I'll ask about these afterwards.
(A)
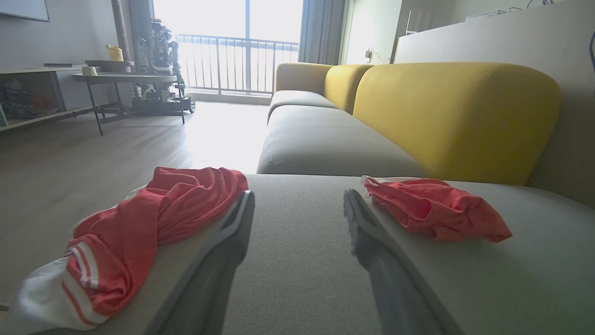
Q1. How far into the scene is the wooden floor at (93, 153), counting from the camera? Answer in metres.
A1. 1.5 meters.

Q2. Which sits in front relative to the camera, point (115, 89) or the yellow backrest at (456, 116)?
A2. The yellow backrest at (456, 116).

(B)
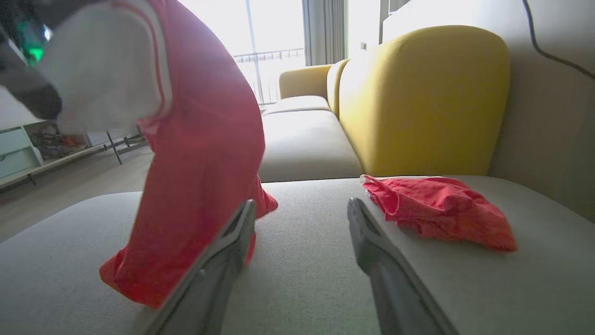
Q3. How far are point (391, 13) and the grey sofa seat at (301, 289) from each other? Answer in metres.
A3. 1.9 meters.

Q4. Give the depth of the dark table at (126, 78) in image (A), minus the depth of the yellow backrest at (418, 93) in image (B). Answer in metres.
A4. 1.3 meters.

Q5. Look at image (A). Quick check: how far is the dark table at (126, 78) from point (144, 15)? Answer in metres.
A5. 2.2 meters.

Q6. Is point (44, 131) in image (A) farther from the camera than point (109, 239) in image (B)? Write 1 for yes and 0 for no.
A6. 1

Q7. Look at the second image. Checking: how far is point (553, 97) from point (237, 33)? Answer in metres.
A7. 4.2 meters.

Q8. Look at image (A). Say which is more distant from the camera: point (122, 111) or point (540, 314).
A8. Point (122, 111).

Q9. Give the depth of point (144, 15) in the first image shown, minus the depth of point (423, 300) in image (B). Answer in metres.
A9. 3.1 meters.

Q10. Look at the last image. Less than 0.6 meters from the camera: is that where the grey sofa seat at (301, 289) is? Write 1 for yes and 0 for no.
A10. 1

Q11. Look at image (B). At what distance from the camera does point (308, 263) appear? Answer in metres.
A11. 0.3 meters.

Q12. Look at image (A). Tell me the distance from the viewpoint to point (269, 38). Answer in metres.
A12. 3.6 meters.

